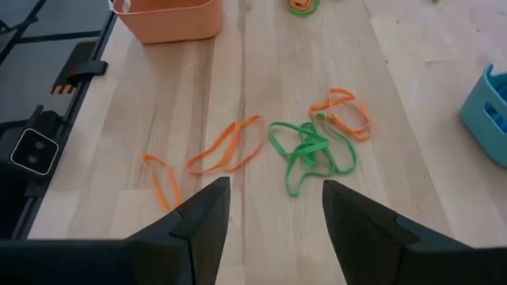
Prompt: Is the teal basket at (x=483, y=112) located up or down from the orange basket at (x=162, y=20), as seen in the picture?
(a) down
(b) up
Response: (a)

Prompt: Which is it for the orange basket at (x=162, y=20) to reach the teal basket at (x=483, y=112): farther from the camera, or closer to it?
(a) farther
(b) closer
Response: (b)

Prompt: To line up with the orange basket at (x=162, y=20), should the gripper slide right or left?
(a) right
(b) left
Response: (b)

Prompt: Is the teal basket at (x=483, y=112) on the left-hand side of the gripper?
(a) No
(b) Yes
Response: (a)

